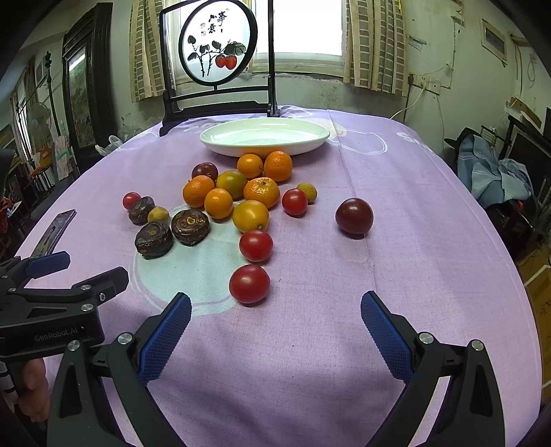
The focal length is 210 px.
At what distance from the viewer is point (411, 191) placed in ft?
0.915

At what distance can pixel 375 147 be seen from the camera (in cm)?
39.3

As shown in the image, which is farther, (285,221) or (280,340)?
(285,221)

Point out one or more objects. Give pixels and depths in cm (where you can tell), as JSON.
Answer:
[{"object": "empty white oval plate", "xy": [220, 144], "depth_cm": 30.5}, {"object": "phone", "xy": [53, 232]}, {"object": "round painted screen", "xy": [218, 48]}]

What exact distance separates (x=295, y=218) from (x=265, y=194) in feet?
0.148

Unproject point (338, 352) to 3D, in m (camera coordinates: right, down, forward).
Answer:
(0.046, 0.088, 0.134)

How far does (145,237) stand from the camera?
19.5 cm

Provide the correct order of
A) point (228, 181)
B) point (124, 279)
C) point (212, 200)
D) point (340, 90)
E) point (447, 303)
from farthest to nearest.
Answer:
point (340, 90) → point (228, 181) → point (212, 200) → point (447, 303) → point (124, 279)

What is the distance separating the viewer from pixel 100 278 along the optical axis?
99mm

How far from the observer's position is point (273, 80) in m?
0.464

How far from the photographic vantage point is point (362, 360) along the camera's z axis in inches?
5.02

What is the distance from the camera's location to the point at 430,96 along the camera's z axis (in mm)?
781

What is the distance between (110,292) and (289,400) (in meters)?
0.139

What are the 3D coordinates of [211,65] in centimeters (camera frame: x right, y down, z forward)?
(-18.7, -48.8, 44.5)

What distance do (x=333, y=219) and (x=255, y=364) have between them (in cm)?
17.8

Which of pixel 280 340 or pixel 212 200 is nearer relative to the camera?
pixel 280 340

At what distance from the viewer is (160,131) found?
539 millimetres

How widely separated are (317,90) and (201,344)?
1.231 m
